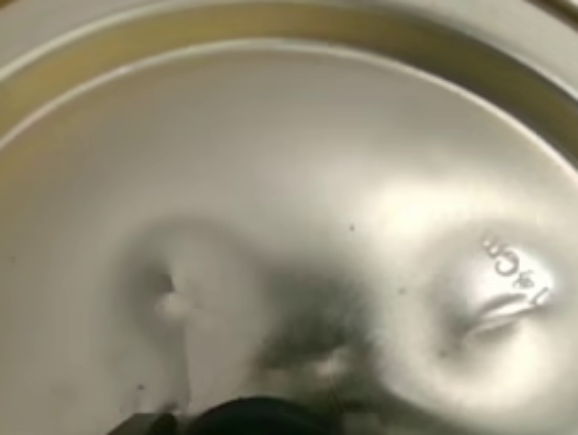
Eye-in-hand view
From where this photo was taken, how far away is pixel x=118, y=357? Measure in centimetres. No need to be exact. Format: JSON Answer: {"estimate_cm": 14}
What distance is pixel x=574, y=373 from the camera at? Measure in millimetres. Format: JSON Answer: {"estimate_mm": 130}
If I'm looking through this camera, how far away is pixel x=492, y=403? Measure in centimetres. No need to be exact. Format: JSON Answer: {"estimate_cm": 13}
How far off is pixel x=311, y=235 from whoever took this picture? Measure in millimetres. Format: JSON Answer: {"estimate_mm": 134}
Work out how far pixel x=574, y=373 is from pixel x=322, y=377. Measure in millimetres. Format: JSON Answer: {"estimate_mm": 40}
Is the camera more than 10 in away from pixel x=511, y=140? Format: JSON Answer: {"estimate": false}
